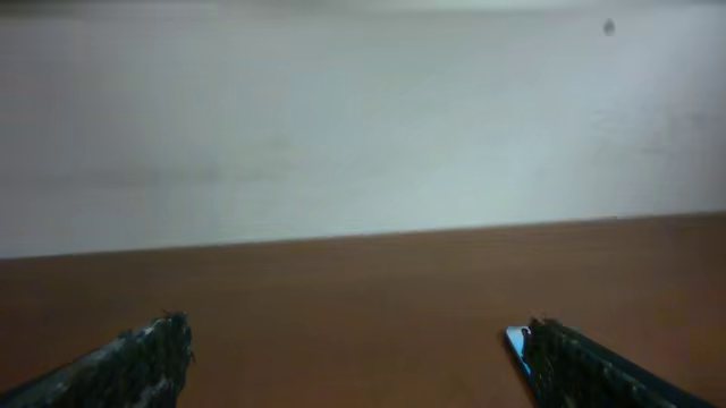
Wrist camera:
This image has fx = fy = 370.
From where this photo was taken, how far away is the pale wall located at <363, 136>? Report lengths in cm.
60.2 centimetres
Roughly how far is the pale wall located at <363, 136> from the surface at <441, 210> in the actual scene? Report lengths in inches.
7.7 inches
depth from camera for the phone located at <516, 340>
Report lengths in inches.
15.3 inches
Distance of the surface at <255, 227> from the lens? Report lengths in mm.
636 millimetres
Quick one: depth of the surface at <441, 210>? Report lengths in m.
0.662 metres
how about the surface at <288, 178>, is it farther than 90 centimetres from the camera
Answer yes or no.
no
